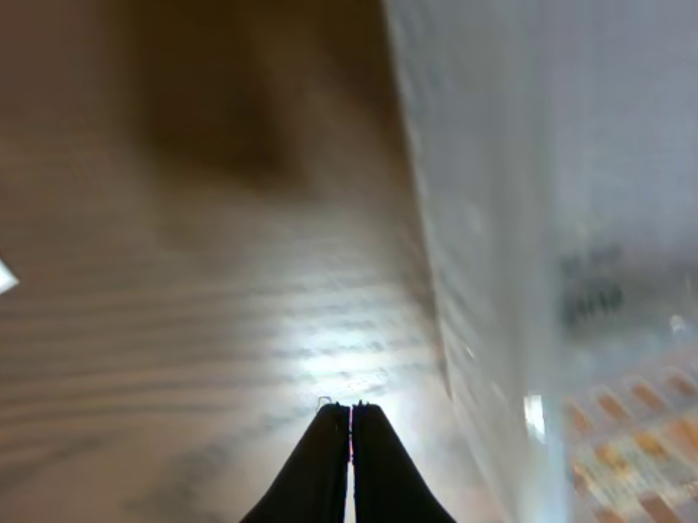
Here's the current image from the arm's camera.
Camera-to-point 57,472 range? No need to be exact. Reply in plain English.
I'd say 6 in.
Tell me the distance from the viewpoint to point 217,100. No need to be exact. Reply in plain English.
5 in.
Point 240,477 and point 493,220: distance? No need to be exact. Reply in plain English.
roughly 5 in
